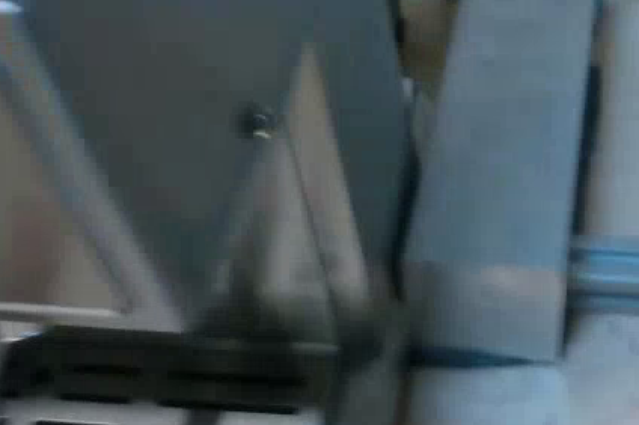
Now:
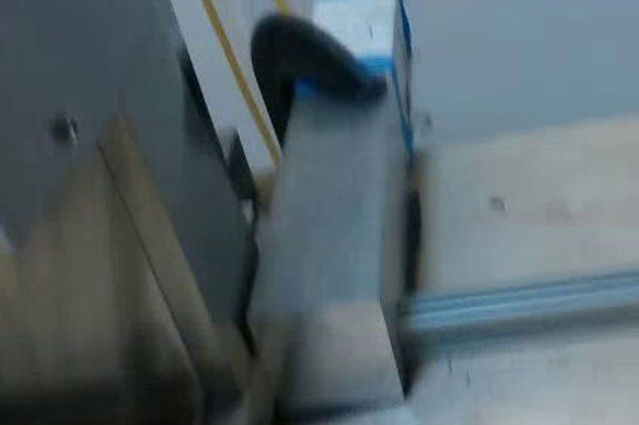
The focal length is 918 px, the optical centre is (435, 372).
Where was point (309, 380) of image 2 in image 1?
[455, 328]
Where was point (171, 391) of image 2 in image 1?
[304, 331]
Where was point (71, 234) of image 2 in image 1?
hidden
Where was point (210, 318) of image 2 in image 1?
[363, 272]
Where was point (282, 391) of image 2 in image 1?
[422, 332]
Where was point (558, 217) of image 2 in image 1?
out of view
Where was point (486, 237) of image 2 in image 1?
out of view
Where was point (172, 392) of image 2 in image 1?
[305, 333]
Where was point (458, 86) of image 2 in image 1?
out of view
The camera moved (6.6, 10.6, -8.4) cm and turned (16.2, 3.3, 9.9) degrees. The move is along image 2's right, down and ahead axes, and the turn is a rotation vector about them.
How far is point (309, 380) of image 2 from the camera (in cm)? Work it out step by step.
Match in image 1: (455, 328)
Lens distortion: small
Corrected for the turn = (455, 328) rotated by (-16.2, -3.3, -9.9) degrees = (417, 592)
Disparity in y = 592 - 380 = 212 px
Pixels from centre = 592 - 372 = 220 px
Depth = (focal length * move down - pixels from centre * move ahead) / disparity = (918 * 10.6 - 220 * (-8.4)) / 212 = (9730.8 - (-1848)) / 212 = 11578.8 / 212 = 54.6 cm
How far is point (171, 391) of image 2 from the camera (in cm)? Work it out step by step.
Match in image 1: (304, 331)
Lens distortion: small
Corrected for the turn = (304, 331) rotated by (-16.2, -3.3, -9.9) degrees = (262, 624)
Disparity in y = 624 - 391 = 233 px
Pixels from centre = 624 - 372 = 252 px
Depth = (focal length * move down - pixels from centre * move ahead) / disparity = (918 * 10.6 - 252 * (-8.4)) / 233 = (9730.8 - (-2116.8)) / 233 = 11847.6 / 233 = 50.8 cm
